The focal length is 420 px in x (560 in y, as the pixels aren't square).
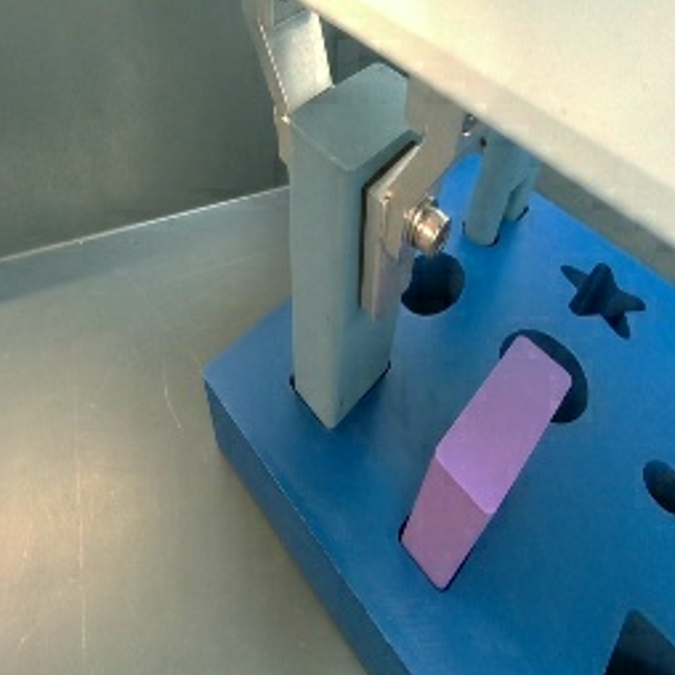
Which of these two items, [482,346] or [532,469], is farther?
[482,346]

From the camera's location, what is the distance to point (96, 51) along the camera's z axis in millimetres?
263

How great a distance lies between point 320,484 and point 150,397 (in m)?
0.127

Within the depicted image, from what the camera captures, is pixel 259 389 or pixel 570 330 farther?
pixel 570 330

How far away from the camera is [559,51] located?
0.211 feet

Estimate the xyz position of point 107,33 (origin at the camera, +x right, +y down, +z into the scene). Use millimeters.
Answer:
(-148, -147, 262)

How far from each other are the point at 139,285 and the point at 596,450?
0.278 meters

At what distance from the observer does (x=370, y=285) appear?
0.439 ft

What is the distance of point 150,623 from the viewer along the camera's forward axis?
18.2 centimetres

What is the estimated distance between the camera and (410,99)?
0.099 m

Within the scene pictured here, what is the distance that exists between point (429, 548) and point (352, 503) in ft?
0.111

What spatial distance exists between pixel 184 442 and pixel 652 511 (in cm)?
22.1

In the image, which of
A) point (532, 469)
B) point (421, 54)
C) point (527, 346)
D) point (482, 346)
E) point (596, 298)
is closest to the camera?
point (421, 54)

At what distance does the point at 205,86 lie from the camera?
29.8 cm

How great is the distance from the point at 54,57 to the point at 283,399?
0.745 ft

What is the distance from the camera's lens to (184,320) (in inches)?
10.67

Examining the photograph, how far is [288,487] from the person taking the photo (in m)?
0.166

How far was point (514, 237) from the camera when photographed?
0.843 feet

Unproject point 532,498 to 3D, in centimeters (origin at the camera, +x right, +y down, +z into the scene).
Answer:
(8.0, 5.0, 17.1)

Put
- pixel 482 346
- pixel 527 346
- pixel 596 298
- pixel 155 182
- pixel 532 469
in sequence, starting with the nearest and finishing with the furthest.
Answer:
1. pixel 527 346
2. pixel 532 469
3. pixel 482 346
4. pixel 596 298
5. pixel 155 182

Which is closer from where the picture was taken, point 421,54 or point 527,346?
point 421,54

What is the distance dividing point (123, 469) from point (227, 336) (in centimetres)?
8.4

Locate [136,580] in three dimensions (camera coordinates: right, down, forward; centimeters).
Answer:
(-9.4, 8.5, 19.0)
